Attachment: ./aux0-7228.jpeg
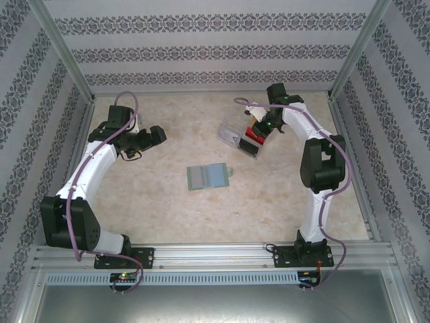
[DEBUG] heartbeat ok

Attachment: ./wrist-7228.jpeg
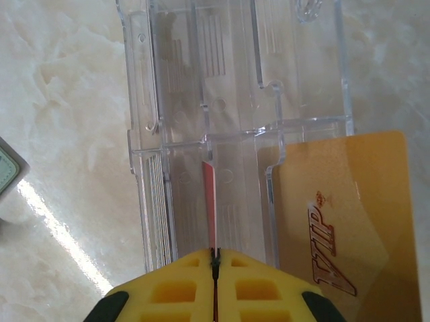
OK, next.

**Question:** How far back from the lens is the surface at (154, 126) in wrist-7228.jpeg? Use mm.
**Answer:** 183 millimeters

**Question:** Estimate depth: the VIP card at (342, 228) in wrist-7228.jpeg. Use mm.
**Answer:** 83 millimeters

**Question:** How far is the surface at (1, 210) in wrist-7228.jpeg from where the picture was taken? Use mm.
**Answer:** 189 millimeters

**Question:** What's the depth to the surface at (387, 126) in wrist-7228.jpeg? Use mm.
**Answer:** 176 millimeters

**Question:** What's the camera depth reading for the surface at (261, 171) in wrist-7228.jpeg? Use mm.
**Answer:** 177 millimeters

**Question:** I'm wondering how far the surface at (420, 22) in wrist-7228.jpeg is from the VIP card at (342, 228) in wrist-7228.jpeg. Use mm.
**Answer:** 176 millimeters

